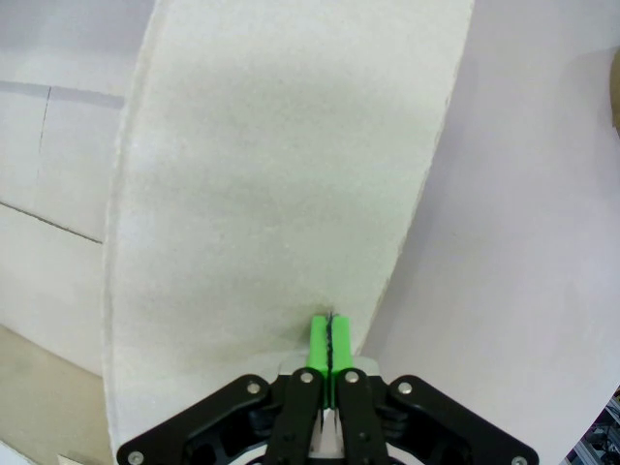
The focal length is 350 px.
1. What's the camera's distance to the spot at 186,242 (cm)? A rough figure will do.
about 11cm
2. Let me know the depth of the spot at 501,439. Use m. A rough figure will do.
about 0.07m
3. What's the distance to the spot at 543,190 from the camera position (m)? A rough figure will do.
about 0.20m
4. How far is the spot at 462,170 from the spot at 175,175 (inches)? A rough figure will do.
about 7in
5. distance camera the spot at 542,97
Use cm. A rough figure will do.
about 18cm
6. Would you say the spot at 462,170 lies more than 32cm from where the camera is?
no
